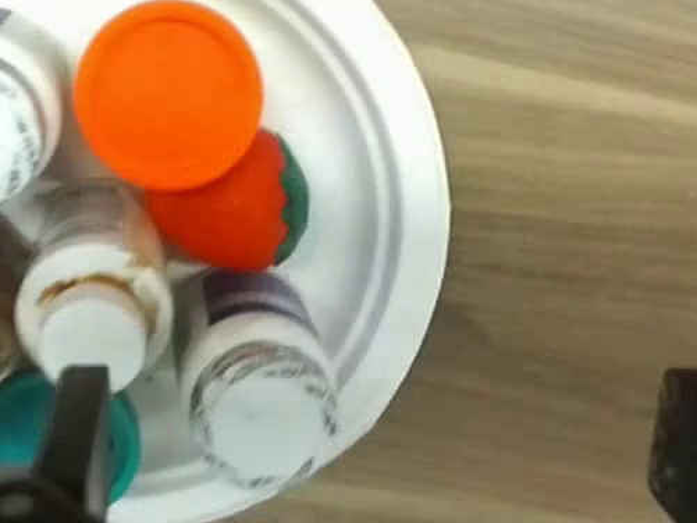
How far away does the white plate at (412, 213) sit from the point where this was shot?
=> 0.331 m
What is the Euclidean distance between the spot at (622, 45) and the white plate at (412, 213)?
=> 0.087 m
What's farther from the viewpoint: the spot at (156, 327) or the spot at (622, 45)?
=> The spot at (622, 45)
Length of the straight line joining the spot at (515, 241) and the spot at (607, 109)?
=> 0.052 m
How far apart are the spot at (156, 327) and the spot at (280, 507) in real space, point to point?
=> 0.139 m
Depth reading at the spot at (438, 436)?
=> 0.382 m
